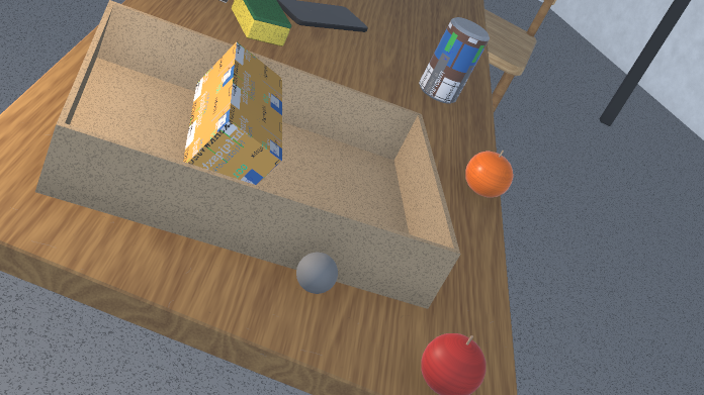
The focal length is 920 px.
far object the surface at <431, 300> vs the phone seen at <322, 15> - the phone seen at <322, 15>
the sponge seen at <261, 17> camera range - 4.3 feet
the sponge seen at <261, 17> distance from the phone seen at <322, 15> - 0.7 feet
estimated depth of the surface at <199, 25> - 4.3 feet
true distance the surface at <424, 214> to the surface at <41, 390> - 3.0 feet
range offset the surface at <574, 328> behind the surface at <343, 291> - 5.2 feet
